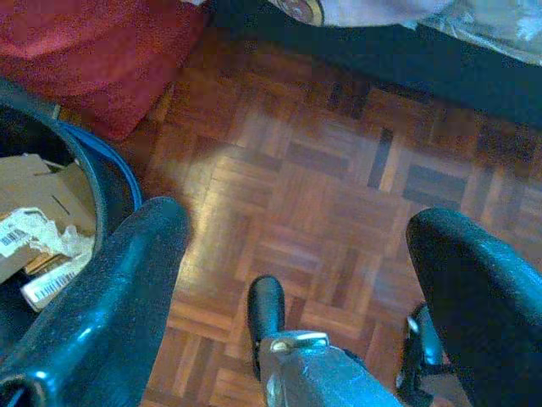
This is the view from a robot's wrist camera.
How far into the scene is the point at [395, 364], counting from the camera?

67.2 cm

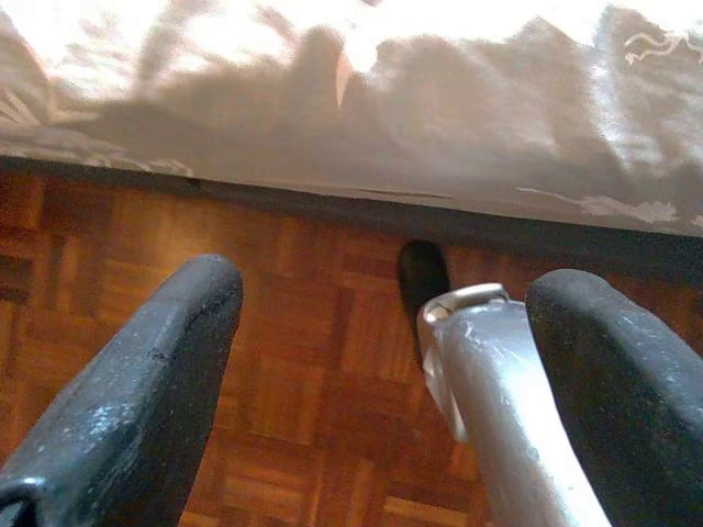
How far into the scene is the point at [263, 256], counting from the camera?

70.5 cm

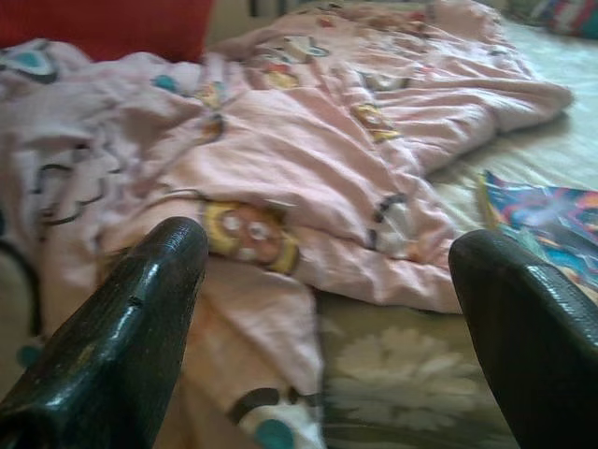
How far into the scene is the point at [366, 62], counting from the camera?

75.6 cm

